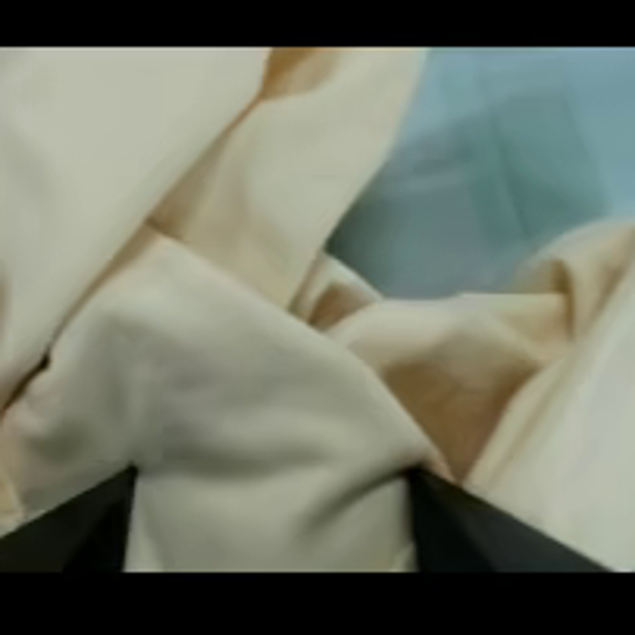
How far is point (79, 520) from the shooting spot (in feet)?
0.495

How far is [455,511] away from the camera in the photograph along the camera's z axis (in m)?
0.165

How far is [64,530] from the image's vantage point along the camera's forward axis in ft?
0.474

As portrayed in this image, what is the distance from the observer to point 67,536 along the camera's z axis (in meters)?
0.143
